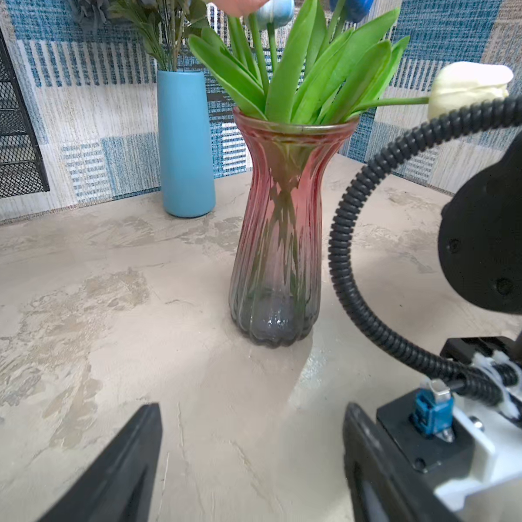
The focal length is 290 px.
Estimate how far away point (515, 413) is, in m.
0.12
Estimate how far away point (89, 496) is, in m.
0.06
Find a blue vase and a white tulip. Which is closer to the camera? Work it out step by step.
Blue vase: pixel (188, 192), depth ~ 50.6 cm
White tulip: pixel (466, 82), depth ~ 17.6 cm
Comparison: 17.6 < 50.6
Closer to the camera: white tulip
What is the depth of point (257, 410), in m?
0.26
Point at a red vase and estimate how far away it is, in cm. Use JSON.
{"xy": [275, 279], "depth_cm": 27.1}
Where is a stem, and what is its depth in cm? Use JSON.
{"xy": [263, 71], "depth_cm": 19.5}
